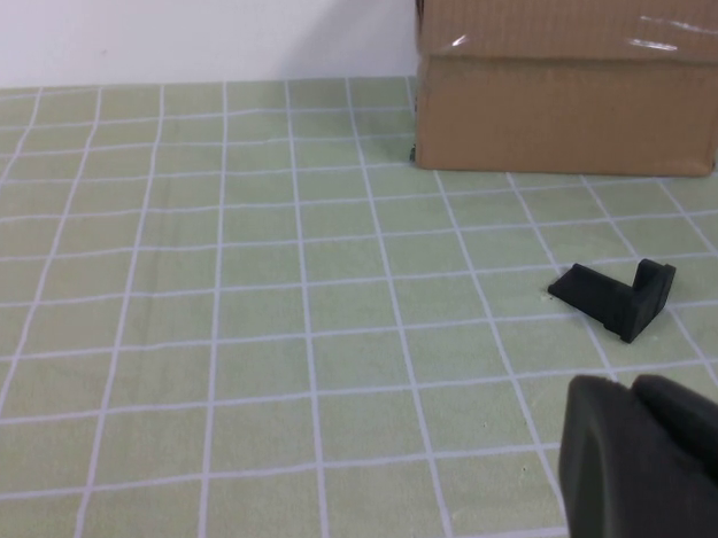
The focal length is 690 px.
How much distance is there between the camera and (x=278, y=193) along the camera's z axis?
1.526ft

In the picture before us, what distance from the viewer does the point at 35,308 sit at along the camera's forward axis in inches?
14.91

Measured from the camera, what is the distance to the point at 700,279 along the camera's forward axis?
398 mm

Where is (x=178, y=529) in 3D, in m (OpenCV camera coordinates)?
(-0.073, 0.105, 0.279)

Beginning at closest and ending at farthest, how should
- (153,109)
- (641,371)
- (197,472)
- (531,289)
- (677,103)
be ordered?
(197,472) → (641,371) → (531,289) → (677,103) → (153,109)

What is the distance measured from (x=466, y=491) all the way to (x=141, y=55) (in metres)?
0.43

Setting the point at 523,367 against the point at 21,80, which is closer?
the point at 523,367

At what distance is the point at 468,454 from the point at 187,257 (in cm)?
20.4

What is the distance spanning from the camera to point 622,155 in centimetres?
46.5

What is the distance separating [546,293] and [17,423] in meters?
0.28

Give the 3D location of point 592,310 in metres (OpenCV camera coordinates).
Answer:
(0.123, 0.022, 0.371)

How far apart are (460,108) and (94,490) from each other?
0.31 m

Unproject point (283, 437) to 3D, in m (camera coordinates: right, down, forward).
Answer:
(-0.034, 0.077, 0.314)

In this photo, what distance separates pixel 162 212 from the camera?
447mm

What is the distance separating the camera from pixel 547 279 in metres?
0.40

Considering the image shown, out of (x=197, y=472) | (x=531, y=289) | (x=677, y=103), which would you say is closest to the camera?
(x=197, y=472)

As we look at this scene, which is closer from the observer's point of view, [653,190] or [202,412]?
[202,412]

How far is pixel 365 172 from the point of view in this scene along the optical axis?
485 millimetres

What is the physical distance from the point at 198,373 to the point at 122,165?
209 mm

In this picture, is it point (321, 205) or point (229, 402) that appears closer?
point (229, 402)

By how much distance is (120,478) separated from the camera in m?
0.30

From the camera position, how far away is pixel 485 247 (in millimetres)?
420

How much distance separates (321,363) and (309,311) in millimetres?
38
